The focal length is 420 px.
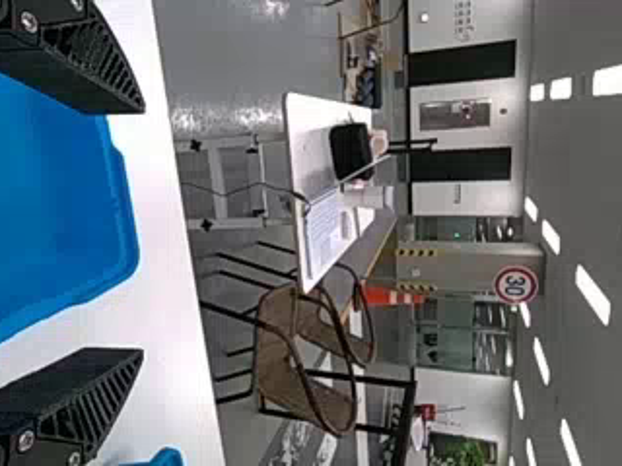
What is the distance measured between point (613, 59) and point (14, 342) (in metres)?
5.780

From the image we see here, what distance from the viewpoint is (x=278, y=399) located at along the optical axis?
167.2 cm

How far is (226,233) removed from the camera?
87.08 inches

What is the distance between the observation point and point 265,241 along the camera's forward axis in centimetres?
264.7

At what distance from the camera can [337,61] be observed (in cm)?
442.1

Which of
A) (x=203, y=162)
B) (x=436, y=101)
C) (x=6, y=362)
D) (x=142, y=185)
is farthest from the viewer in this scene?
(x=436, y=101)

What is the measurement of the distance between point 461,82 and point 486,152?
1598mm

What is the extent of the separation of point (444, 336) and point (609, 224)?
579.9 centimetres

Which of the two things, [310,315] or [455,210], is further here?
[455,210]

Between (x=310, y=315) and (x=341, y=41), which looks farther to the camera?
(x=341, y=41)

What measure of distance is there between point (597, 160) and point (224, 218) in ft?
16.947

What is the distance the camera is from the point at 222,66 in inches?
90.18

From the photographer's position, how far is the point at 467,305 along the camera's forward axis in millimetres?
9809

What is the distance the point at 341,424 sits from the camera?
166.8 cm

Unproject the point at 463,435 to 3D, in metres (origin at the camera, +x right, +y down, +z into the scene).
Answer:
(3.295, 4.406, 9.169)

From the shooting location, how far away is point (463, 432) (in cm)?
918.6

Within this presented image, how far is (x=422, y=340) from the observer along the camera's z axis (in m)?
10.028

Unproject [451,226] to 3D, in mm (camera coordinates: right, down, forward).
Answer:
(3269, -159, 9885)

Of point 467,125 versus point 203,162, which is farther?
point 467,125

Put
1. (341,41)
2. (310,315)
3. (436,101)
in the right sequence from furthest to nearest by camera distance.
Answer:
(436,101) → (341,41) → (310,315)

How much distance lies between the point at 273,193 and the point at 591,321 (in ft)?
14.927

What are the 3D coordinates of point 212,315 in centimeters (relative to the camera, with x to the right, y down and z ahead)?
(-49.3, 41.4, 209.4)

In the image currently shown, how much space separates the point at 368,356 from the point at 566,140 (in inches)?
226.45
